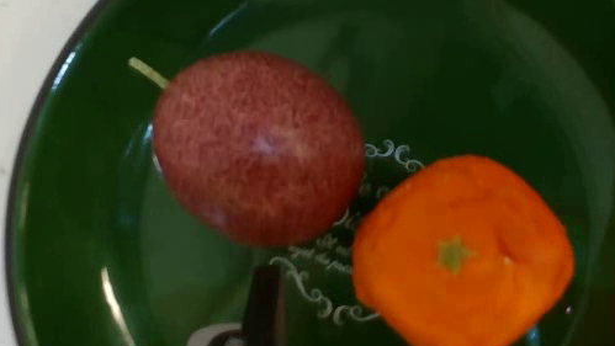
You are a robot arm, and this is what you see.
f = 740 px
| the speckled red-brown fruit seen at <258, 145> - width | 6.4 centimeters |
| camera proximity the orange fruit seen at <461, 256> vs the green plate | the orange fruit |
| the speckled red-brown fruit seen at <258, 145> z distance from camera | 20.5 centimeters |
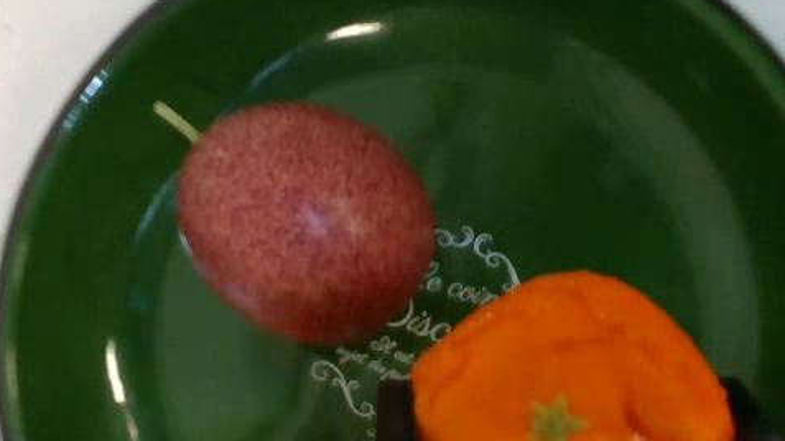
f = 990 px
| the speckled dark-red round fruit seen at <303, 214> - width | 6.4 centimeters |
| camera proximity the orange fruit seen at <575, 423> vs the green plate | the orange fruit |
| the speckled dark-red round fruit seen at <303, 214> z distance from camera | 22.7 centimeters |
